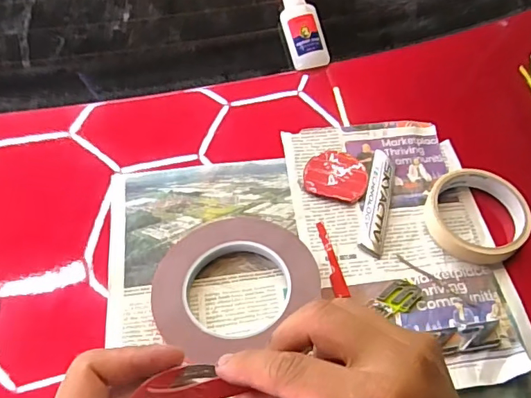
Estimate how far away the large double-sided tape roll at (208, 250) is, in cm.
37.9
